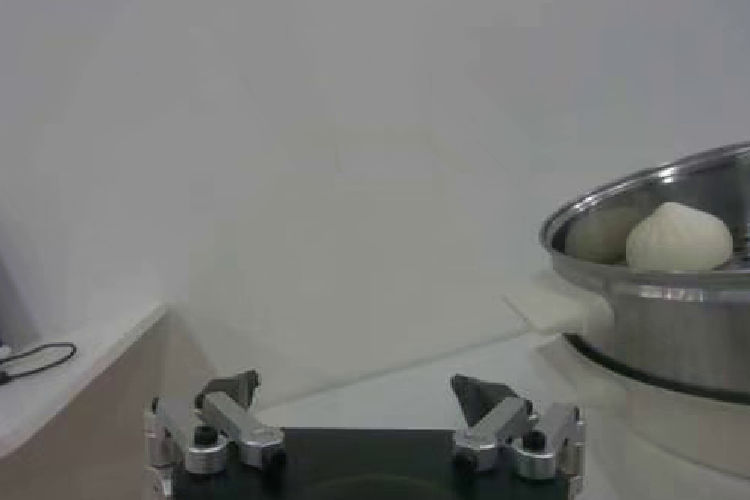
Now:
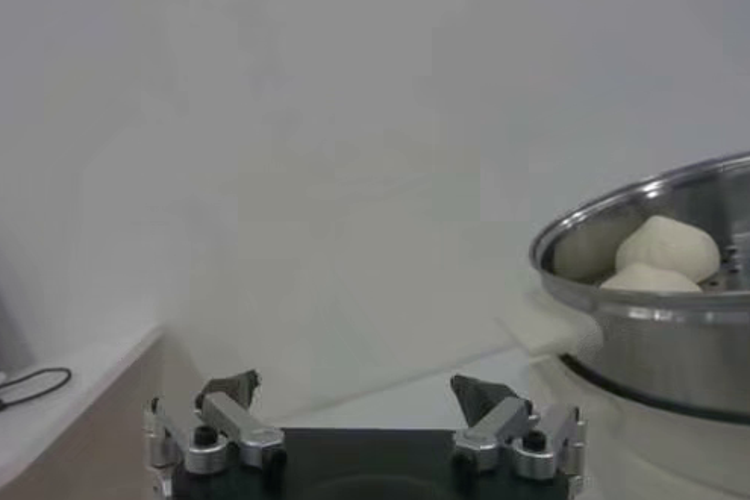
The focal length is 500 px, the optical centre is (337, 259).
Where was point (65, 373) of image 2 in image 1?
[70, 348]
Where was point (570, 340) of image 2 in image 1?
[580, 320]
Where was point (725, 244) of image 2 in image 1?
[739, 233]
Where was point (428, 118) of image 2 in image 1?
[438, 101]
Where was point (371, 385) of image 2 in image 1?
[374, 369]
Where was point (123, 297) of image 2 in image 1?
[128, 275]
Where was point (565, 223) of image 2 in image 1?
[577, 207]
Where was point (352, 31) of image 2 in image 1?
[364, 10]
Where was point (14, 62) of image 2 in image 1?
[23, 36]
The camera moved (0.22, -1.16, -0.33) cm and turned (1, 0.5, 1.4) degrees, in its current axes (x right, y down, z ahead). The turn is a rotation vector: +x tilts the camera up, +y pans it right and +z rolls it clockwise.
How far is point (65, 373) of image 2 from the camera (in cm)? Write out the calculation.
Match in image 1: (70, 348)
Lens distortion: small
Without the rotation = (70, 348) rotated by (-1, -0.5, -1.4) degrees = (66, 364)
Parallax in y = 364 - 373 = -9 px, too small to triangulate
Estimated depth ~ 62.7 cm
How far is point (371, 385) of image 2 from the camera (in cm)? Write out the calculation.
Match in image 1: (374, 369)
Lens distortion: small
Without the rotation = (374, 369) rotated by (-1, -0.5, -1.4) degrees = (373, 377)
Parallax in y = 377 - 385 = -8 px, too small to triangulate
Estimated depth ~ 73.6 cm
